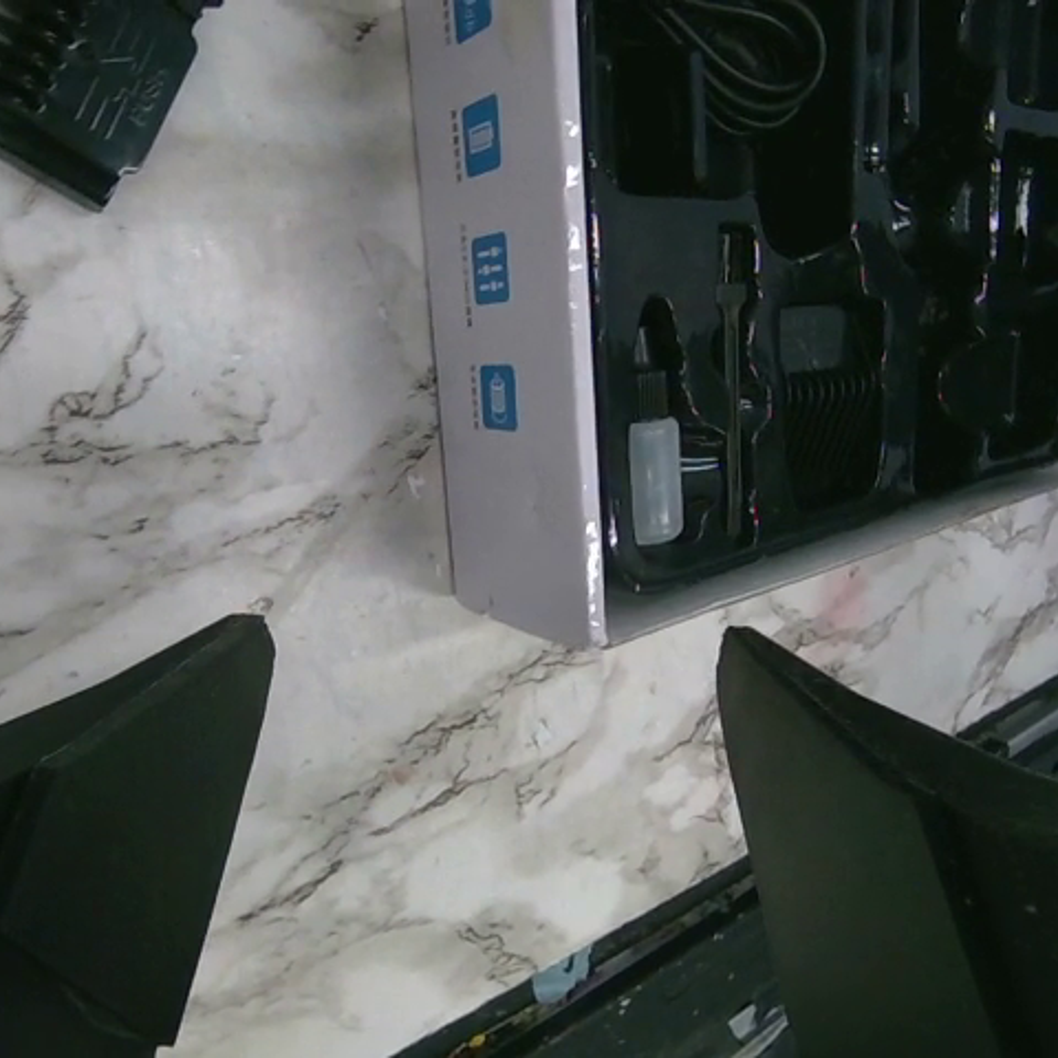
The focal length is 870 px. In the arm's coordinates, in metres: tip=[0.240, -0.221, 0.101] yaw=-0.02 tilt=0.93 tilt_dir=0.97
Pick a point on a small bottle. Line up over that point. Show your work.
Small bottle: pixel (655, 439)
Spot straight below the gripper: (291, 574)
Error right in the image ≈ 0.071 m
Error up in the image ≈ 0.033 m
Image right, in the arm's axes = (cos(yaw), sin(yaw)) = (cos(-0.02), sin(-0.02)) = (1.000, -0.020)
Image up, in the arm's axes = (-sin(yaw), cos(yaw)) = (0.020, 1.000)
Move = error right × image right + error up × image up = 0.071 × (1.000, -0.020) + 0.033 × (0.020, 1.000) = (0.072, 0.032) m
New position = tip + move = (0.240, -0.221) + (0.072, 0.032) = (0.312, -0.189) m
Length of the move = √(0.072² + 0.032²) = 0.079 m
Lined up before the move (within 0.02 m)? 0.079 ≥ 0.02, so no
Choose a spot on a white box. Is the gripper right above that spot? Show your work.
White box: pixel (499, 120)
Spot straight below the gripper: (291, 574)
Error right in the image ≈ 0.034 m
Error up in the image ≈ 0.105 m
Image right, in the arm's axes = (cos(yaw), sin(yaw)) = (cos(-0.02), sin(-0.02)) = (1.000, -0.020)
Image up, in the arm's axes = (-sin(yaw), cos(yaw)) = (0.020, 1.000)
Move = error right × image right + error up × image up = 0.034 × (1.000, -0.020) + 0.105 × (0.020, 1.000) = (0.036, 0.104) m
New position = tip + move = (0.240, -0.221) + (0.036, 0.104) = (0.276, -0.117) m
Length of the move = √(0.036² + 0.104²) = 0.110 m
Lined up (within 0.02 m)? 0.110 ≥ 0.02, so no
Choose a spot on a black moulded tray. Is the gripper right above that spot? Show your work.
Black moulded tray: pixel (915, 336)
Spot straight below the gripper: (291, 574)
Error right in the image ≈ 0.193 m
Error up in the image ≈ 0.065 m
Image right, in the arm's axes = (cos(yaw), sin(yaw)) = (cos(-0.02), sin(-0.02)) = (1.000, -0.020)
Image up, in the arm's axes = (-sin(yaw), cos(yaw)) = (0.020, 1.000)
Move = error right × image right + error up × image up = 0.193 × (1.000, -0.020) + 0.065 × (0.020, 1.000) = (0.194, 0.061) m
New position = tip + move = (0.240, -0.221) + (0.194, 0.061) = (0.434, -0.160) m
Length of the move = √(0.194² + 0.061²) = 0.203 m
Lined up (within 0.02 m)? 0.203 ≥ 0.02, so no
